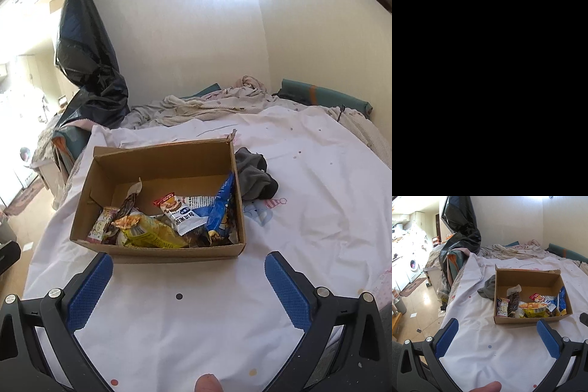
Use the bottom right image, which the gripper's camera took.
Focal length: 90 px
what depth is the cardboard box at (527, 321) at
Use centimeters. Number only.
Answer: 28.5
Calculate the distance from the bed at (497, 347) to the grey cloth at (488, 288). Use centimeters. Number only.
Answer: 28.0
Let me know whether the grey cloth at (488, 288) is farther from the camera than 60 centimetres.
Answer: nope
What's the z-distance of the bed at (497, 347) from the camera? Use centimeters. Number only.
Answer: 25.6
depth check: point (540, 362) vs point (467, 331), which is farther
Answer: point (467, 331)
What's the depth to point (503, 282)? Use centimeters. Number only.
Answer: 40.0
